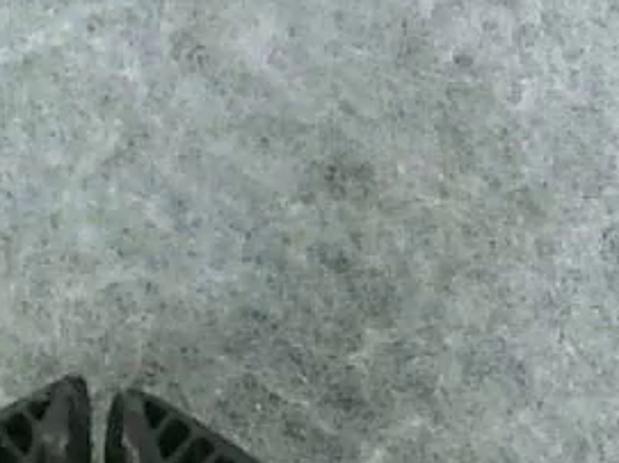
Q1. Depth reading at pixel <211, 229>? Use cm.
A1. 16cm

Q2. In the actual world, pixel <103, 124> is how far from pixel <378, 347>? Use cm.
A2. 6cm

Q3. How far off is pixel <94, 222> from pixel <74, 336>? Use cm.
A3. 2cm

